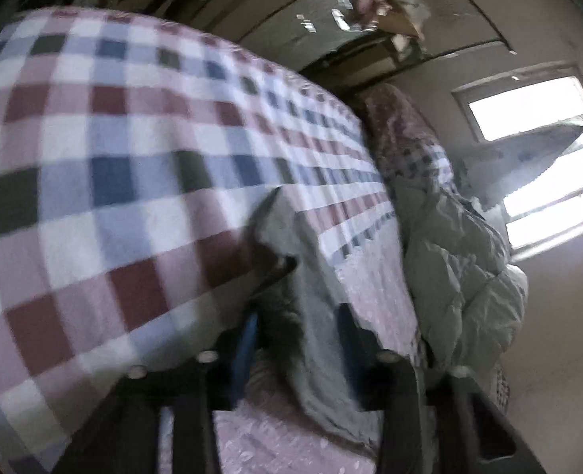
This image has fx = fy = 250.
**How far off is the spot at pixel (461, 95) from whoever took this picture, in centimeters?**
89.7 centimeters.

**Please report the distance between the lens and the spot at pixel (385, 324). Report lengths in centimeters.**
33.9 centimeters.

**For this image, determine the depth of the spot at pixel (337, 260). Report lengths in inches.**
10.3 inches.

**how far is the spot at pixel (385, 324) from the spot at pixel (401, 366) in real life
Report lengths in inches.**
12.1 inches.

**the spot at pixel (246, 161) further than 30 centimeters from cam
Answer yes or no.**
No.

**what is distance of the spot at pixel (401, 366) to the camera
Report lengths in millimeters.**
66 millimeters.

